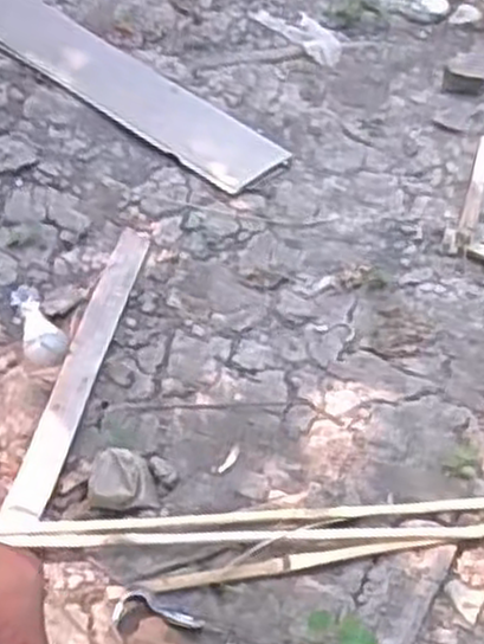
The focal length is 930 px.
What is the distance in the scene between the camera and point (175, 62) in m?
1.383

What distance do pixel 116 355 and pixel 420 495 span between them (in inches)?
14.19

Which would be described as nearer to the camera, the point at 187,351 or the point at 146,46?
the point at 187,351

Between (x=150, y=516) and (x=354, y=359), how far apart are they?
313mm

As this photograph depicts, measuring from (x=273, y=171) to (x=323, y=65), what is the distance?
255mm

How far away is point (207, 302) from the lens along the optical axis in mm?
1091

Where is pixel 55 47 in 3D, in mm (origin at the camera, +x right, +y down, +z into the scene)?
(-269, -393, 1363)

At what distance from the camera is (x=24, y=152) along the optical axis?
1.203 metres

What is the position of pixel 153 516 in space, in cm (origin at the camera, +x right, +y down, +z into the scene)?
(-8.6, 18.8, 89.1)

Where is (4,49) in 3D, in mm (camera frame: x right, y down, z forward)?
(-340, -388, 1352)

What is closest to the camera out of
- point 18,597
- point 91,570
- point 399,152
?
point 18,597

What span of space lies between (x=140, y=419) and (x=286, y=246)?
31.3 cm

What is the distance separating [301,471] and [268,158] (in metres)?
0.471

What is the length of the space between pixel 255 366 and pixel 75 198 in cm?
33.4

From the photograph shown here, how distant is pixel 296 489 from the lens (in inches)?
37.06

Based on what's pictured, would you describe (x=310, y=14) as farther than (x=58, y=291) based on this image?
Yes

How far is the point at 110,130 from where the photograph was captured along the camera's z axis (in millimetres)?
1251

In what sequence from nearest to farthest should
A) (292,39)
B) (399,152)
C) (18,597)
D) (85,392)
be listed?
(18,597)
(85,392)
(399,152)
(292,39)

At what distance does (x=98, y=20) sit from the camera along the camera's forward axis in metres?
1.440

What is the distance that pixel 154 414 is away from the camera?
982 mm

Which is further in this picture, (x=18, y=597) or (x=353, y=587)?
(x=353, y=587)

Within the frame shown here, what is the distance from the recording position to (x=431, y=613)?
85.8 centimetres

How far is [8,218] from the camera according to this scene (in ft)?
3.741
